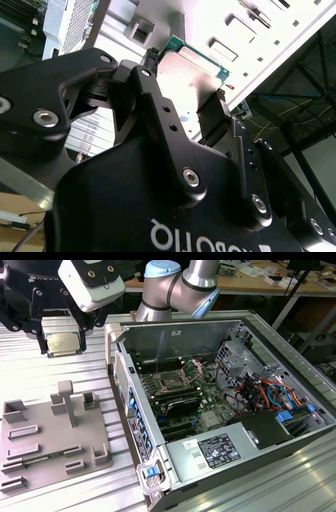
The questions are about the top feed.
Checking: how far is the cpu at (190, 68) from my camera right now? (in millimeters) No need to be exact. Reply in plain English.
=> In camera coordinates, the cpu at (190, 68) has a depth of 149mm.
Checking: how far is the point at (205, 71) from my camera right now? (in millimeters) No need to be exact. Reply in plain English.
=> In camera coordinates, the point at (205, 71) has a depth of 153mm.
Checking: how far is the point at (246, 88) from my camera right now? (in millimeters) No need to be exact. Reply in plain English.
=> In camera coordinates, the point at (246, 88) has a depth of 461mm.
